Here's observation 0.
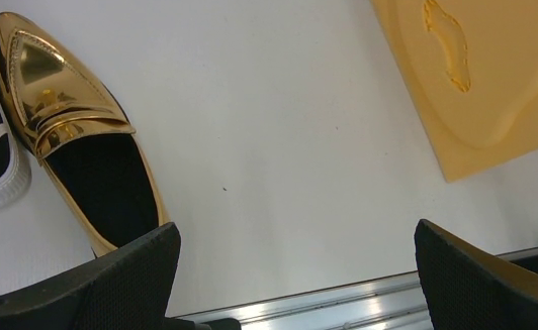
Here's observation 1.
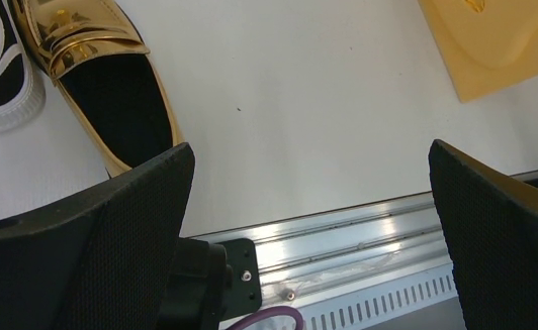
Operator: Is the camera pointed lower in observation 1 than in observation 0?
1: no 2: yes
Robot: 2
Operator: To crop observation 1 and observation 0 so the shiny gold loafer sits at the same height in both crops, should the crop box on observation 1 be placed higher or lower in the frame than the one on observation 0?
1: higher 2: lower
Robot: 1
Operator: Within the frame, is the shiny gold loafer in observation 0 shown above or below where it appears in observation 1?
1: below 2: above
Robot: 1
